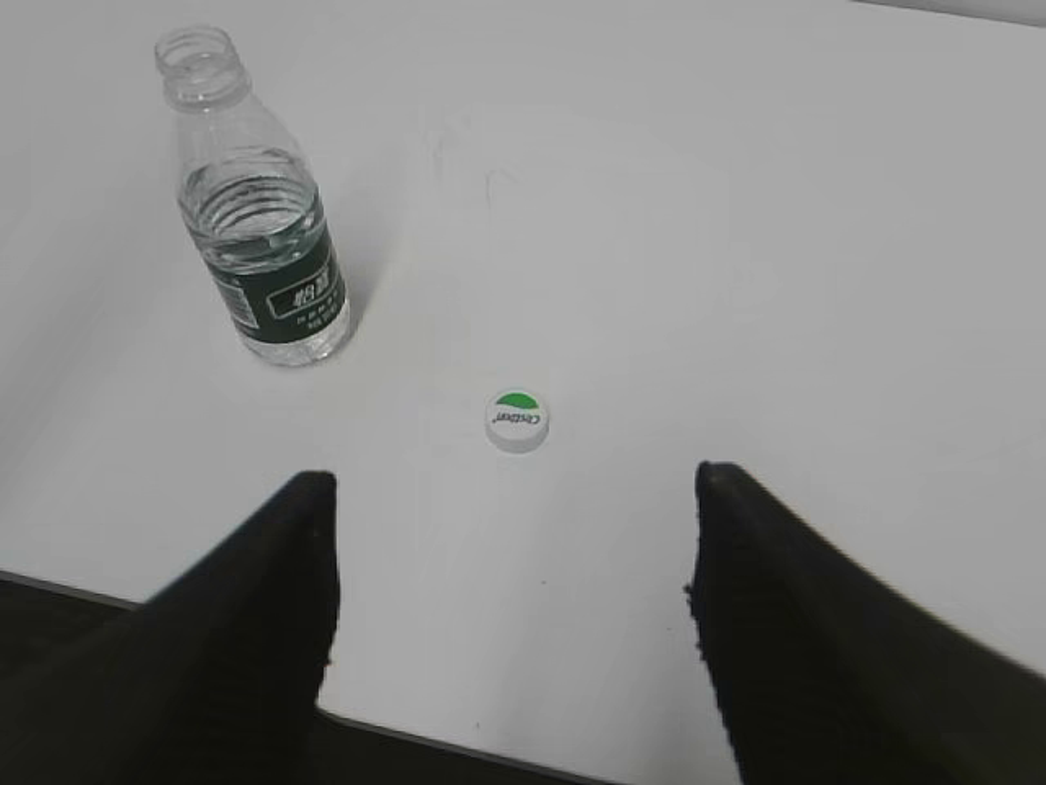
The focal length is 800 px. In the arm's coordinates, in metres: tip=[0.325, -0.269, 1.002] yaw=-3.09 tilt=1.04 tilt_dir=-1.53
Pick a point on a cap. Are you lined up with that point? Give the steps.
Cap: at (517, 419)
Going straight down, the gripper lands at: (495, 775)
Error right in the image ≈ 0.010 m
Error up in the image ≈ 0.154 m
Image right, in the arm's axes = (cos(yaw), sin(yaw)) = (cos(-3.09), sin(-3.09)) = (-0.999, -0.052)
Image up, in the arm's axes = (-sin(yaw), cos(yaw)) = (0.052, -0.999)
Move = error right × image right + error up × image up = 0.010 × (-0.999, -0.052) + 0.154 × (0.052, -0.999) = (-0.002, -0.154) m
Goal = tip + move = (0.325, -0.269) + (-0.002, -0.154) = (0.323, -0.423) m
Distance to move = √((-0.002)² + (-0.154)²) = 0.154 m
Lined up (within 0.02 m)? 0.154 ≥ 0.02, so no
